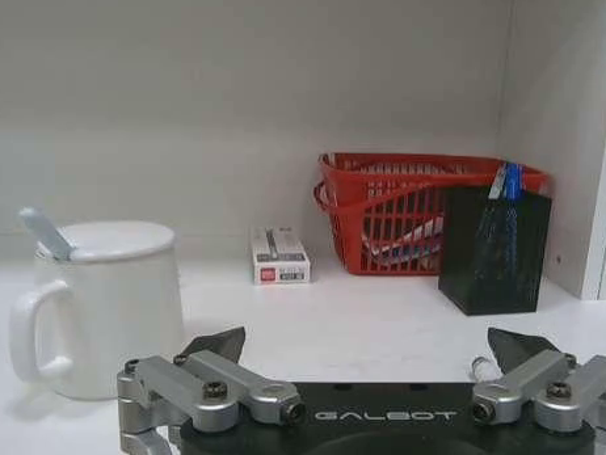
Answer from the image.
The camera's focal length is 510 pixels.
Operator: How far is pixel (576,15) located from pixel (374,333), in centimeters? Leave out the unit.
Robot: 38.6
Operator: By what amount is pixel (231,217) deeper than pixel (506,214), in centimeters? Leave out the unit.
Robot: 25.2
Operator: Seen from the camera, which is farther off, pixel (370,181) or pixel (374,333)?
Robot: pixel (370,181)
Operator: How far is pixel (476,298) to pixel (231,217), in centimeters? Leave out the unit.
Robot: 35.3
